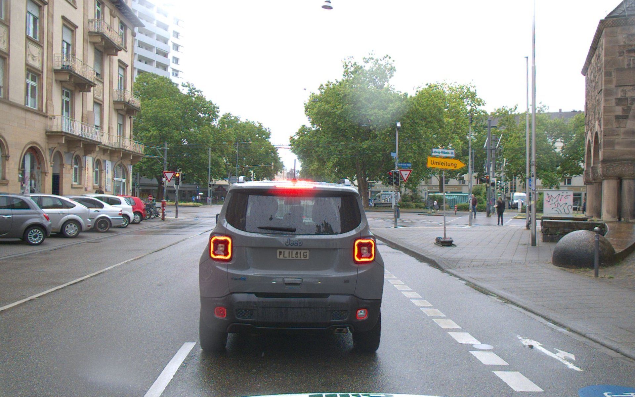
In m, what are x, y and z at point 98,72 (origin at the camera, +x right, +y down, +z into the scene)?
(-16.12, -8.41, 38.35)

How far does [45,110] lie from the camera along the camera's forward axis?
98.7 ft

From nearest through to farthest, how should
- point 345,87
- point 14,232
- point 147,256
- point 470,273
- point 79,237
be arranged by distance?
point 470,273 → point 147,256 → point 14,232 → point 79,237 → point 345,87

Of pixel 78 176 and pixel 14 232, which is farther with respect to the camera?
pixel 78 176

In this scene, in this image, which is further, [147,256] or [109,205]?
[109,205]

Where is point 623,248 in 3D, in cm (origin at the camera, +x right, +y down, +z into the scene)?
(682, 115, 1212)

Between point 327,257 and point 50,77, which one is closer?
point 327,257

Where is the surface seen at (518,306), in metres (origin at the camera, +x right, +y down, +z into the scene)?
(2.95, 1.60, 8.05)

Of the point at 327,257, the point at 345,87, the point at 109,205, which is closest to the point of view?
the point at 327,257

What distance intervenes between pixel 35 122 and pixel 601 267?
2820 cm

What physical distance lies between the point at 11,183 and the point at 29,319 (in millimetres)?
23109

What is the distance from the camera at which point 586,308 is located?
7679mm

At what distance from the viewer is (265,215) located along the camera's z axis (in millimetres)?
4708

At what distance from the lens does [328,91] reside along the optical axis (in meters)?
72.9

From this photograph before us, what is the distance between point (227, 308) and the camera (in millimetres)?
4616

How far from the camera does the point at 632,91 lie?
650 inches

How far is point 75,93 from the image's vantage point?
34090mm

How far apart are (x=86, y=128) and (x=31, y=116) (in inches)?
203

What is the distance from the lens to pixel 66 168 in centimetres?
3274

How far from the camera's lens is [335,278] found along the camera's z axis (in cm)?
472

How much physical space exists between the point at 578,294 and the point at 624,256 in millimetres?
4195

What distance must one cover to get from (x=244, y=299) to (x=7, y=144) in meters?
26.1

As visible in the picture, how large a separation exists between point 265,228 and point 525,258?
992cm
